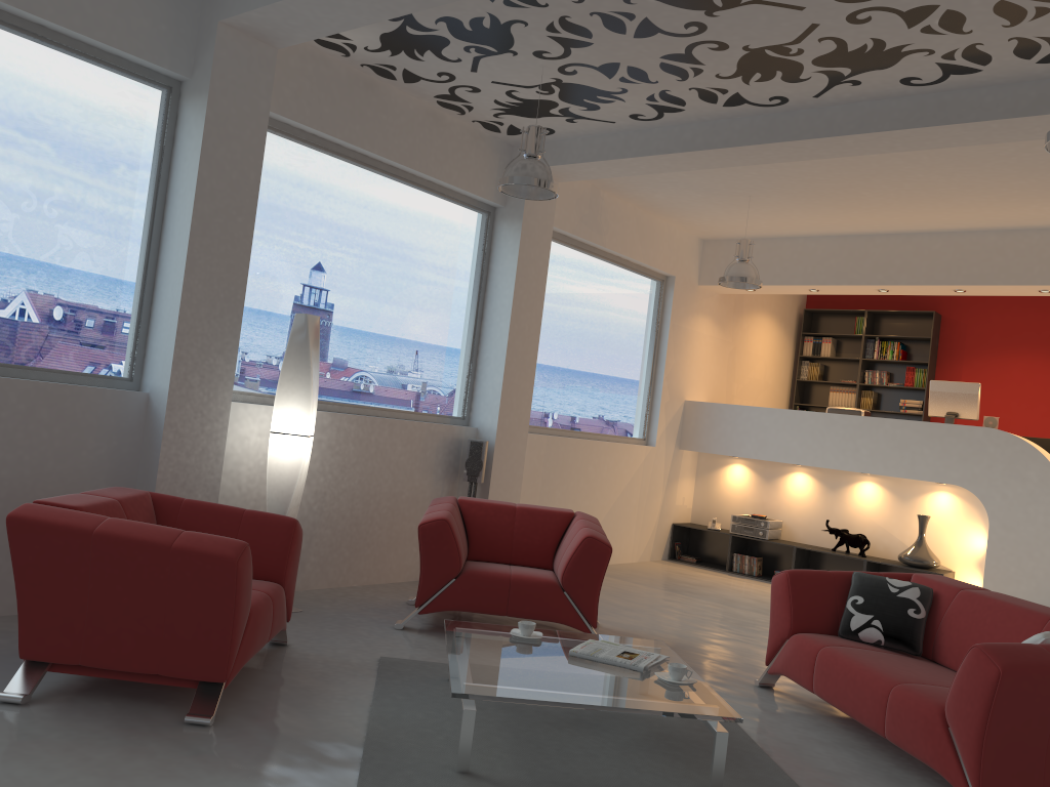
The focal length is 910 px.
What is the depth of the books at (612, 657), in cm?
406.2
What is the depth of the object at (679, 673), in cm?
380.0
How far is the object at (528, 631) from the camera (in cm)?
425.8
